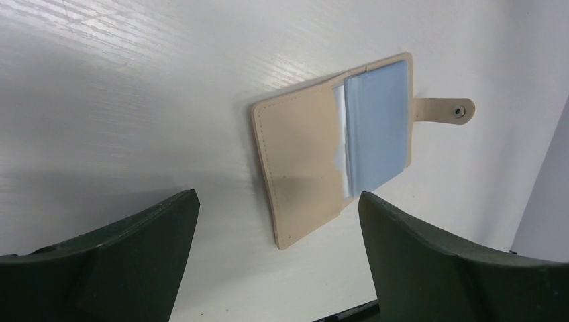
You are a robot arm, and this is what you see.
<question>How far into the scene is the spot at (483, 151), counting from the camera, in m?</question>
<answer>0.404 m</answer>
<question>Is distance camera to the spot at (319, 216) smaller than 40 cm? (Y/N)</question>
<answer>Y</answer>
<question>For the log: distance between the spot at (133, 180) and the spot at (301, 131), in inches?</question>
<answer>4.0 in</answer>
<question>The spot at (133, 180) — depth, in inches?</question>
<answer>5.4 in</answer>
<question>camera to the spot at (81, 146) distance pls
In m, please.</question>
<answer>0.121 m</answer>
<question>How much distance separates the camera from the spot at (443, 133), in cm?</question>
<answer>31.6 cm</answer>
